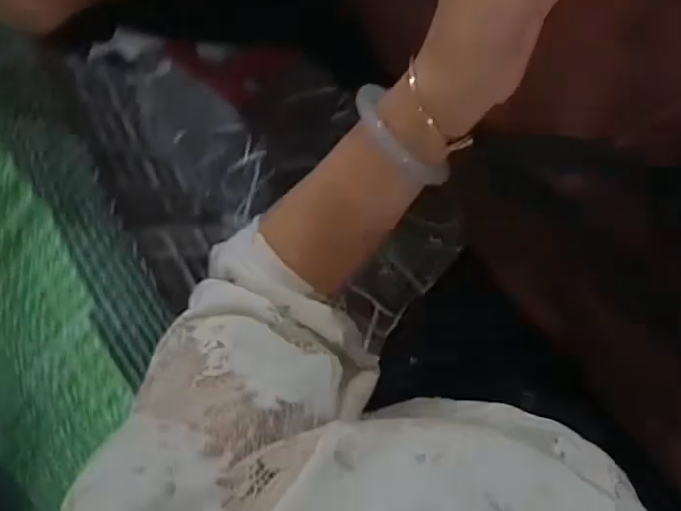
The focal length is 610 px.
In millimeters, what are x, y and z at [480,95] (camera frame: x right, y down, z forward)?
(62, -74, 267)

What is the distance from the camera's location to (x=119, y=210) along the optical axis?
3.413 ft

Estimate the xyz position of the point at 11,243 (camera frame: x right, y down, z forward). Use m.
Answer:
(-0.548, -0.013, 0.886)

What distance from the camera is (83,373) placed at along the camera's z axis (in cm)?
81.3

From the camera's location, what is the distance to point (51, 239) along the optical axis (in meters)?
0.863

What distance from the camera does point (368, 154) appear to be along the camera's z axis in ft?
0.998

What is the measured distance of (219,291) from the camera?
34.2 centimetres

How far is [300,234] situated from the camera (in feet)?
1.112

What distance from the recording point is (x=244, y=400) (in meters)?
0.244

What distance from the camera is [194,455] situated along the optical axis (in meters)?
0.203

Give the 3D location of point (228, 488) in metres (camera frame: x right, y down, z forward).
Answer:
(-0.041, 0.075, 0.190)

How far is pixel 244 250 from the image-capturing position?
35.5 centimetres
